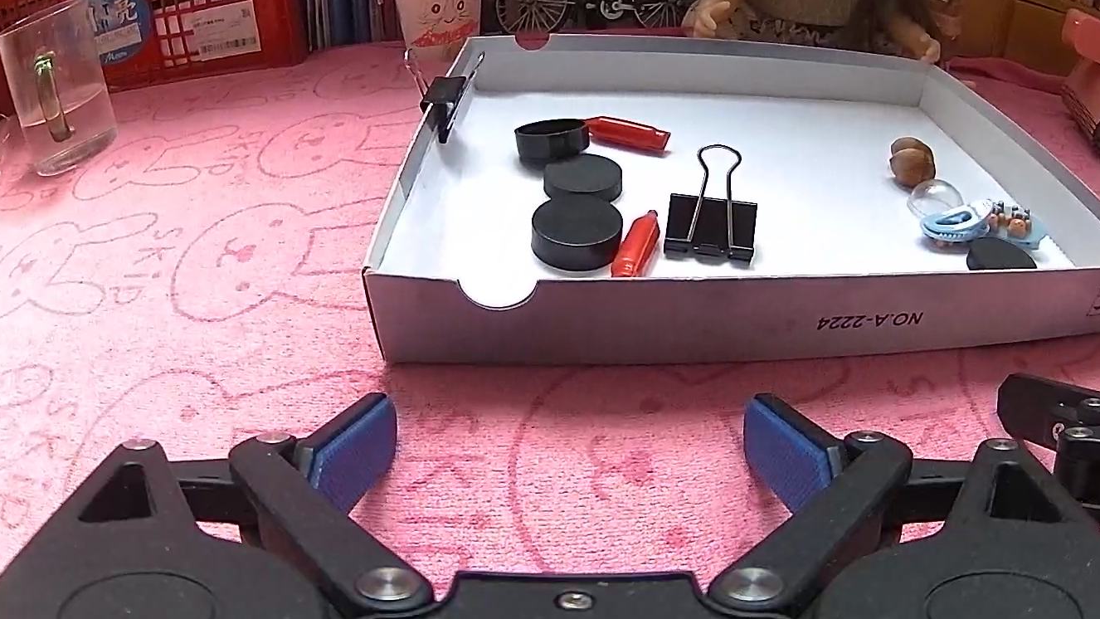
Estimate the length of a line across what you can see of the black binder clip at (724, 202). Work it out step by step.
Actual size: about 3.2 cm
Endpoints: (671, 196), (756, 207)
Apparent size = sqrt((756 - 671)^2 + (207 - 196)^2) = 86 px
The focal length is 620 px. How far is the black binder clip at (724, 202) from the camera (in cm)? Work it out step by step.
Depth = focal length * actual size / apparent size = 620 * 3.2 / 86 = 23.1 cm
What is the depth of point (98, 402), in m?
0.157
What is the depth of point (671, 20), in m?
0.461
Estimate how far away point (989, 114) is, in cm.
29.0
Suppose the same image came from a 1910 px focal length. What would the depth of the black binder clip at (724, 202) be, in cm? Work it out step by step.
Depth = focal length * actual size / apparent size = 1910 * 3.2 / 86 = 71.1 cm
